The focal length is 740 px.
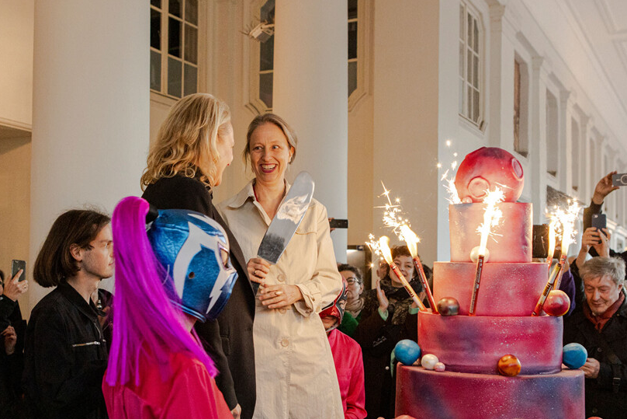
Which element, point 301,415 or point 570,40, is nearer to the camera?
point 301,415

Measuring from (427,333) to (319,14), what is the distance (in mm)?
4614

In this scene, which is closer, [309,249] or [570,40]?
[309,249]

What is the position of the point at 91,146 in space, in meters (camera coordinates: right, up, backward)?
(-1.14, 0.32, -3.73)

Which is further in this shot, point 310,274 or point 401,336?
point 401,336

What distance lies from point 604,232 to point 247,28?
6.42 metres

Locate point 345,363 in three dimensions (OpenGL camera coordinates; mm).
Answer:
(159, -761, -3651)

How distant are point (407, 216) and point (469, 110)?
254cm

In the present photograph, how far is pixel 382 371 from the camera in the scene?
4911 millimetres

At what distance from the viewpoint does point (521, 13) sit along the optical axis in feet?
40.7

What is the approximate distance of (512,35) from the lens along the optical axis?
39.8ft

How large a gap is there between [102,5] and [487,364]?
9.13 feet

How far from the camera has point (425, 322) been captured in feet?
7.01

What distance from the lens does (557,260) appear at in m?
2.25

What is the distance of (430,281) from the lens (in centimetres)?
524

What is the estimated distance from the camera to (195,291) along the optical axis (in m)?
1.59

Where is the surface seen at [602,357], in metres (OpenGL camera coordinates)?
(1.44, -0.74, -3.74)

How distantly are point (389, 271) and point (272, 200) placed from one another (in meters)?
3.11

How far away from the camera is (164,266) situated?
1566mm

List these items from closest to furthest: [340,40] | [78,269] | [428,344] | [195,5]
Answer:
[428,344]
[78,269]
[340,40]
[195,5]

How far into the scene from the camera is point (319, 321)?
9.12 feet

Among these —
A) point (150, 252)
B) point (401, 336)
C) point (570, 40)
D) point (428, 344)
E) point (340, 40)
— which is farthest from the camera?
point (570, 40)

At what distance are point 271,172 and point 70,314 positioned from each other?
888 millimetres
